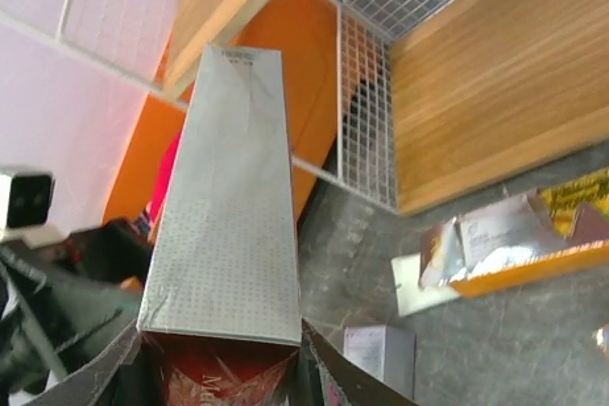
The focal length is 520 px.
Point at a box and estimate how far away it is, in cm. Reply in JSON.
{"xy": [588, 222], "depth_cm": 29.1}
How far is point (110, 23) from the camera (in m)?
0.653
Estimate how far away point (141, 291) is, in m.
0.309
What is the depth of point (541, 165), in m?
0.363
